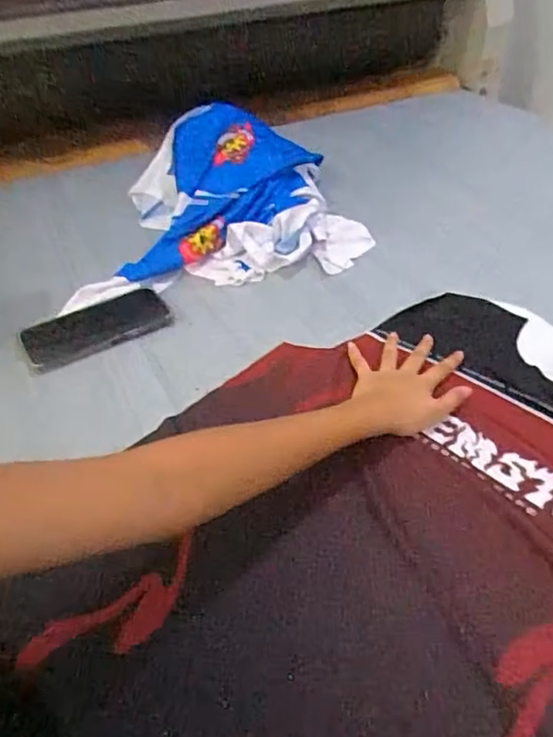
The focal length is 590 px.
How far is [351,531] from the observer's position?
49.5 cm

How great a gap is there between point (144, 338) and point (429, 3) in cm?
112.5

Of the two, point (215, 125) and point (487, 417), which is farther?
point (215, 125)

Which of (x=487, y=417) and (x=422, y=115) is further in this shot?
(x=422, y=115)

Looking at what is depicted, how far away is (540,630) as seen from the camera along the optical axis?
0.421 meters

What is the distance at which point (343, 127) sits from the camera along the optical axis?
1.324 metres

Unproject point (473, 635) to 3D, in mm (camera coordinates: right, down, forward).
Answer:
(143, 194, 424)

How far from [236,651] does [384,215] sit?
47.38 inches

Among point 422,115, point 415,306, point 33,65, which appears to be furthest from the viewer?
point 422,115

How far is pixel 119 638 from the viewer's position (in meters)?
0.431

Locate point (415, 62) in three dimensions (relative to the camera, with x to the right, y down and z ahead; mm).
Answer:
(357, -784, 1499)

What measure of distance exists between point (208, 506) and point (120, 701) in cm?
14.7

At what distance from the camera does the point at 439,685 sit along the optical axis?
40.8cm

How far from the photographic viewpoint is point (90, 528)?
14.22 inches

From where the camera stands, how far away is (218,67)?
136.9 cm

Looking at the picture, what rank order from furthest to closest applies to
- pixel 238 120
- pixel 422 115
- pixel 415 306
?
1. pixel 422 115
2. pixel 238 120
3. pixel 415 306

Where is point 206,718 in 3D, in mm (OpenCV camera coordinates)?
(-49, 243, 406)

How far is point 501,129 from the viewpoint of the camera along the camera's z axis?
132.8 centimetres

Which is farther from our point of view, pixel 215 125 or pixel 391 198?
pixel 391 198

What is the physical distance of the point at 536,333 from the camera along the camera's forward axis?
26.93 inches

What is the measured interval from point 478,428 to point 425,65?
4.169 ft

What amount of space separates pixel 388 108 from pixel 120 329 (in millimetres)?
921

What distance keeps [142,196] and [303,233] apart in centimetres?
34.8
